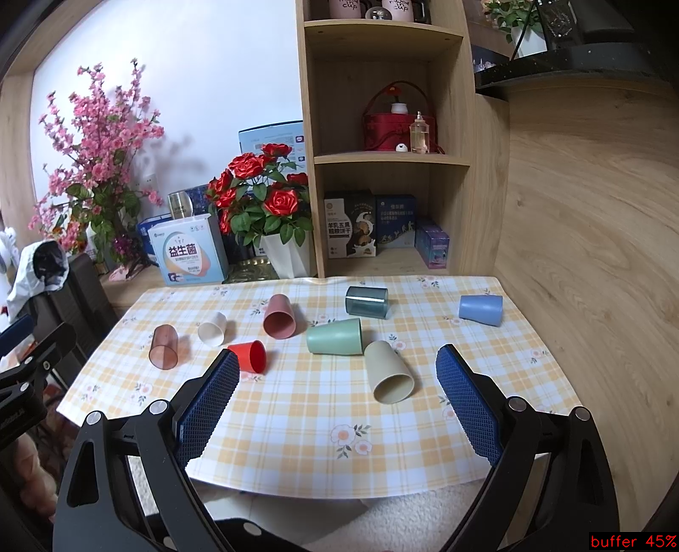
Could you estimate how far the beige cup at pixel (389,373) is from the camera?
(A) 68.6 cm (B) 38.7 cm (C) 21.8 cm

B

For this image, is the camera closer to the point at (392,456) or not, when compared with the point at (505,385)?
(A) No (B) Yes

B

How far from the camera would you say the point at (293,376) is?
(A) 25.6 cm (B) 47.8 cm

B

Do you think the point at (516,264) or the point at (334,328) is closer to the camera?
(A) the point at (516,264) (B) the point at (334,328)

B

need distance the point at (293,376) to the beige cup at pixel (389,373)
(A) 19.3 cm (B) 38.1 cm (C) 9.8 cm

A

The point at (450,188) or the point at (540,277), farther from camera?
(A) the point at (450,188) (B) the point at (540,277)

A

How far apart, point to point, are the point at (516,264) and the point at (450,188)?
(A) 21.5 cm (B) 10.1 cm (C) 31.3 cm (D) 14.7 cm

C

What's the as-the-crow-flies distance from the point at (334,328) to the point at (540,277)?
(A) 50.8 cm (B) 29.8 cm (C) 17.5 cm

A

